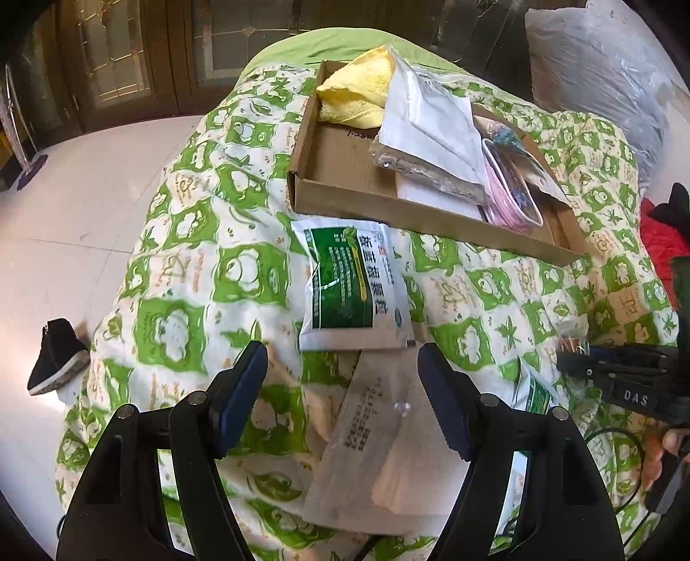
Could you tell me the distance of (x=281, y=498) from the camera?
8.6cm

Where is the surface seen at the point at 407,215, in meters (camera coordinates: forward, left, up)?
(0.166, -0.043, 0.042)

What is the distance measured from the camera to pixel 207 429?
0.206 ft

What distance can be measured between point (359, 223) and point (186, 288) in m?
0.112

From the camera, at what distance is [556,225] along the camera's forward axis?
23.2 cm

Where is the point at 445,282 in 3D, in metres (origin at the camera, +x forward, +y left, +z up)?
(0.175, -0.072, -0.002)

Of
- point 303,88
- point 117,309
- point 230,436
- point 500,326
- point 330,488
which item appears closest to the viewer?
point 230,436

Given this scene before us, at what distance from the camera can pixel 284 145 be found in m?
0.196

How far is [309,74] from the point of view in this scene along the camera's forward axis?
0.280m

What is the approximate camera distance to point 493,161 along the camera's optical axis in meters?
0.189

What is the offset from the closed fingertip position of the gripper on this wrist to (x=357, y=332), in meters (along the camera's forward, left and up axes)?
(0.004, -0.008, 0.008)

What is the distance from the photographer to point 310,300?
0.453 ft

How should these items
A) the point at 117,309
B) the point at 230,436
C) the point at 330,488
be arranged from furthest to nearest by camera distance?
the point at 117,309 > the point at 330,488 > the point at 230,436

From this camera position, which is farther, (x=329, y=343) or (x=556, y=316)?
(x=556, y=316)

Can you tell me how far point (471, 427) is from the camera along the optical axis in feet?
0.206

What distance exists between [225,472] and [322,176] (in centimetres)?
19.4

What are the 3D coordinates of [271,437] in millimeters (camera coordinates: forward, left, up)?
(106, 33, -74)

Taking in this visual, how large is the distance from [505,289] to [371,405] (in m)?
0.144

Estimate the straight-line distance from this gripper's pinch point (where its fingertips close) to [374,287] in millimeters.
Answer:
39

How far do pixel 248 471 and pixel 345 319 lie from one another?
0.294 feet

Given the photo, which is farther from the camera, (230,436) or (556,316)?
(556,316)

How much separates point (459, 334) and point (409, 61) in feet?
1.277

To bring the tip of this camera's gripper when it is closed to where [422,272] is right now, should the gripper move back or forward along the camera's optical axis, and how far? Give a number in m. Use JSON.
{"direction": "forward", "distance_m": 0.045}

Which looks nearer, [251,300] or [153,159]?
[251,300]

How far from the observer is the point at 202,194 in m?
0.153

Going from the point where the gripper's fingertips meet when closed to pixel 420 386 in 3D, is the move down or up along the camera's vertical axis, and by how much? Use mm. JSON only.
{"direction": "down", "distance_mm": 24}

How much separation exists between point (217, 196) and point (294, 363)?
0.114 m
